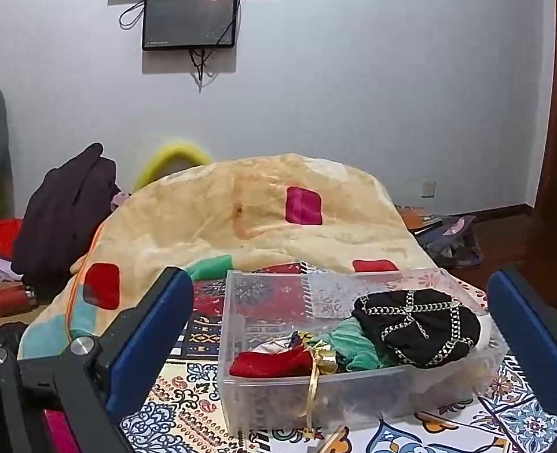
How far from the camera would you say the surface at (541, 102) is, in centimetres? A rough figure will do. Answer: The surface at (541, 102) sits about 170 cm away.
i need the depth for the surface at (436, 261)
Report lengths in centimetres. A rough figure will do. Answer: About 145 cm.
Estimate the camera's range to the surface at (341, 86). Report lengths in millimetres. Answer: Depth: 1508 mm.
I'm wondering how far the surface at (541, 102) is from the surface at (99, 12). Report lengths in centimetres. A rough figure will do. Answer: Around 253 cm, point to point.
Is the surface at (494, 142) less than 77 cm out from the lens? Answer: No.
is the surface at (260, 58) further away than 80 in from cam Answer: No.
